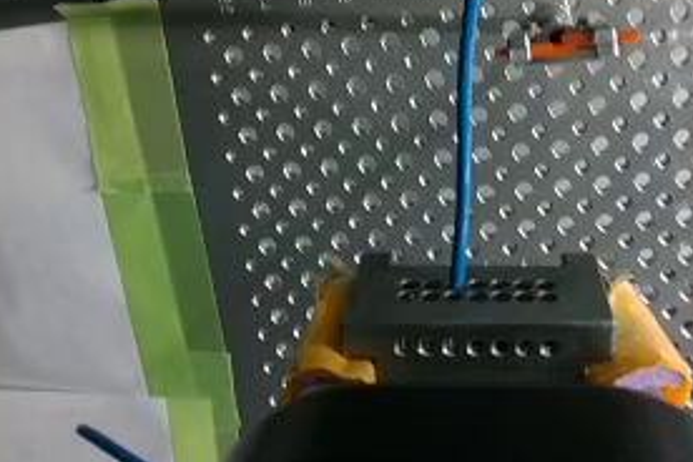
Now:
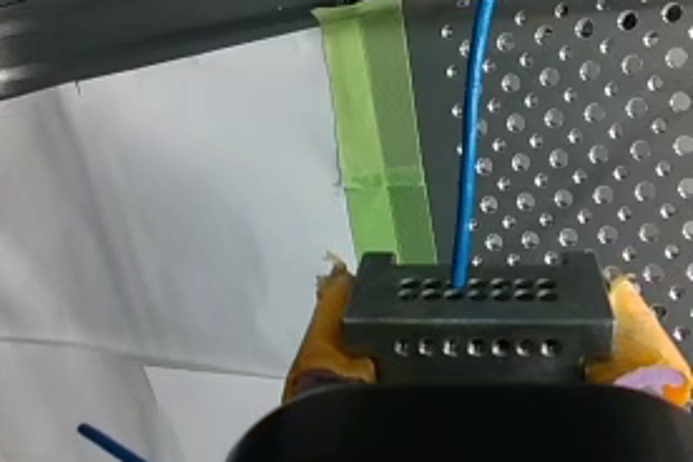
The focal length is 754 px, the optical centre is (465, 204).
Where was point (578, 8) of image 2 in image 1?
[344, 26]
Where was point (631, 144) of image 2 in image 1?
[396, 156]
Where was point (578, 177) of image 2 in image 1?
[348, 184]
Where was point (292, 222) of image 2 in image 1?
[41, 228]
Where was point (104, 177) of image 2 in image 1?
out of view
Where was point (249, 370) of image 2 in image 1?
out of view
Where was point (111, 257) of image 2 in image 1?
out of view
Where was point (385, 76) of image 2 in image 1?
[143, 79]
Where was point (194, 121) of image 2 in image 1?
out of view
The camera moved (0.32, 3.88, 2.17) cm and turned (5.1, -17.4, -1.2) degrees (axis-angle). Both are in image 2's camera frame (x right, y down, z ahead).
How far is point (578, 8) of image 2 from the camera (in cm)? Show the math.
Match in image 1: (344, 26)
Lens distortion: small
With the camera's turn undone = (344, 26) rotated by (-5.1, 17.4, 1.2) degrees = (578, 96)
Disparity in y = 96 - 8 = 88 px
Pixels from centre = 96 - 204 = -108 px
Depth = (focal length * move down - pixels from centre * move ahead) / disparity = (754 * 3.88 - (-108) * 2.17) / 88 = (2925.52 - (-234.36)) / 88 = 3159.88 / 88 = 35.9 cm
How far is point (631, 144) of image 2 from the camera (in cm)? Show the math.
Match in image 1: (396, 156)
Lens distortion: small
With the camera's turn undone = (396, 156) rotated by (-5.1, 17.4, 1.2) degrees = (628, 224)
Disparity in y = 224 - 144 = 80 px
Pixels from centre = 224 - 204 = 20 px
Depth = (focal length * move down - pixels from centre * move ahead) / disparity = (754 * 3.88 - 20 * 2.17) / 80 = (2925.52 - 43.4) / 80 = 2882.12 / 80 = 36.0 cm
